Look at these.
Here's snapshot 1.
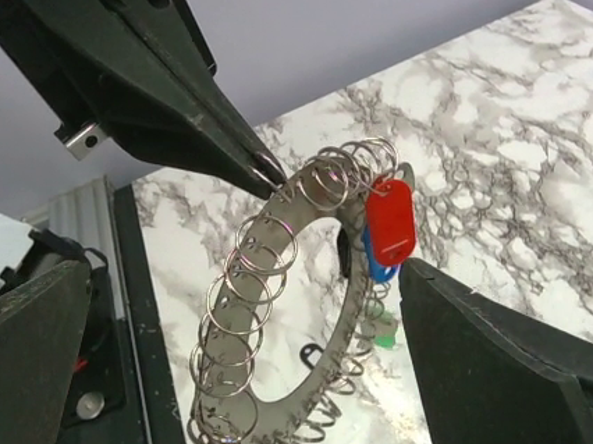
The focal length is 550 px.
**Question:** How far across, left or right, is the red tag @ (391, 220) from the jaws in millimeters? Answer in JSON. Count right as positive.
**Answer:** {"right_mm": 54}

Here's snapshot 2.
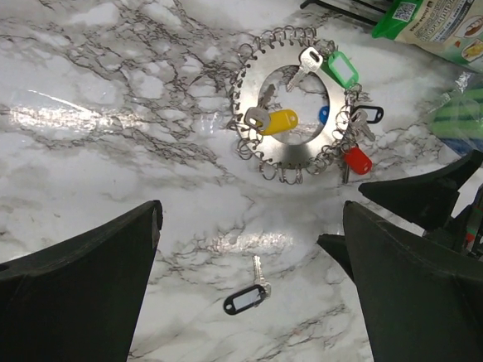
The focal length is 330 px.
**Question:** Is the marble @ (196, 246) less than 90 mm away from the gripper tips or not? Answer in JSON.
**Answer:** {"value": false}

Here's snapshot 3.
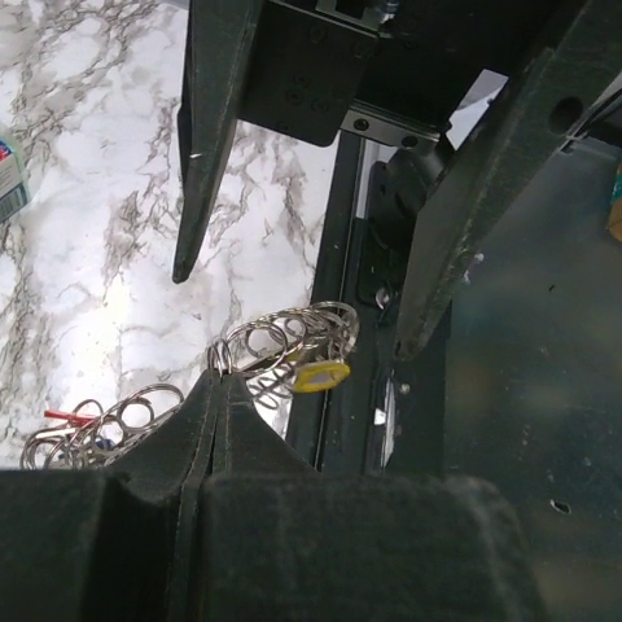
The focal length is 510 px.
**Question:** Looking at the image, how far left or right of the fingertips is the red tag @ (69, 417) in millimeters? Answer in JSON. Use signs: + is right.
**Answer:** {"right_mm": -144}

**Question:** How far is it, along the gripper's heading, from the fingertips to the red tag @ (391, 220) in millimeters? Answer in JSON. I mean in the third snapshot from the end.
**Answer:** {"value_mm": 44}

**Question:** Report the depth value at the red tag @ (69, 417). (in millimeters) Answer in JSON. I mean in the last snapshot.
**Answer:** {"value_mm": 434}

